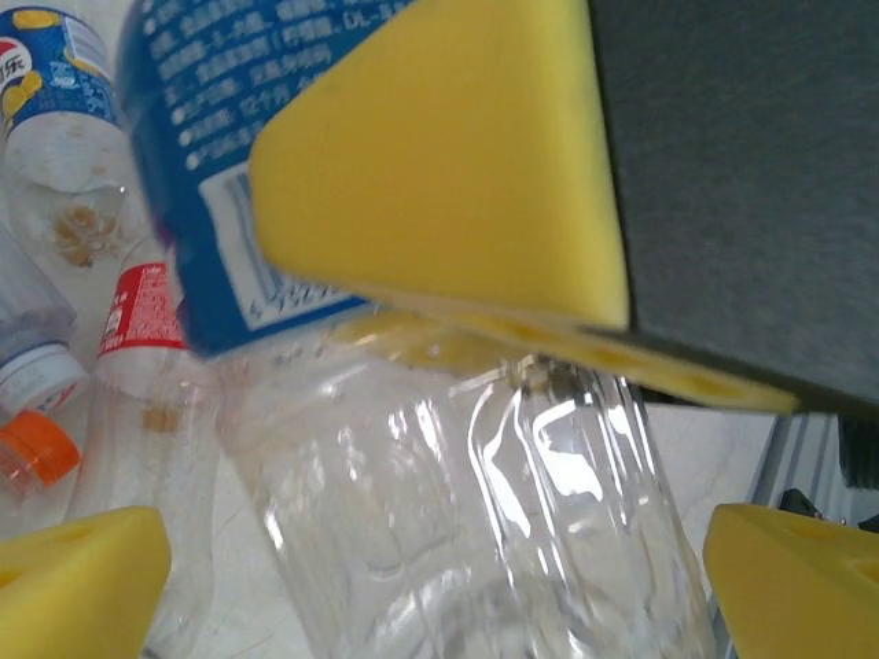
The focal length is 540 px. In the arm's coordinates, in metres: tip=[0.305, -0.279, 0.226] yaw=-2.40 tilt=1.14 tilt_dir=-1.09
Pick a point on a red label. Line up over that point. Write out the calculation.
Red label: at (142, 321)
Where the gripper would land: (436, 535)
Offset right in the image ≈ -0.068 m
Offset up in the image ≈ 0.115 m
Image right, in the arm's axes = (cos(yaw), sin(yaw)) = (cos(-2.40), sin(-2.40)) = (-0.737, -0.675)
Image up, in the arm's axes = (-sin(yaw), cos(yaw)) = (0.675, -0.737)
Move = offset right × image right + offset up × image up = -0.068 × (-0.737, -0.675) + 0.115 × (0.675, -0.737) = (0.128, -0.039) m
Target = tip + move = (0.305, -0.279) + (0.128, -0.039) = (0.433, -0.318) m
Distance to move = √(0.128² + (-0.039)²) = 0.134 m
Already lined up (within 0.02 m)? 0.134 ≥ 0.02, so no
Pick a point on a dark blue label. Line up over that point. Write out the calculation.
Dark blue label: at (52, 55)
Where the gripper would land: (436, 535)
Offset right in the image ≈ -0.149 m
Offset up in the image ≈ 0.253 m
Image right, in the arm's axes = (cos(yaw), sin(yaw)) = (cos(-2.40), sin(-2.40)) = (-0.737, -0.675)
Image up, in the arm's axes = (-sin(yaw), cos(yaw)) = (0.675, -0.737)
Move = offset right × image right + offset up × image up = -0.149 × (-0.737, -0.675) + 0.253 × (0.675, -0.737) = (0.281, -0.086) m
Target = tip + move = (0.305, -0.279) + (0.281, -0.086) = (0.586, -0.365) m
Distance to move = √(0.281² + (-0.086)²) = 0.294 m
Already lined up (within 0.02 m)? 0.294 ≥ 0.02, so no
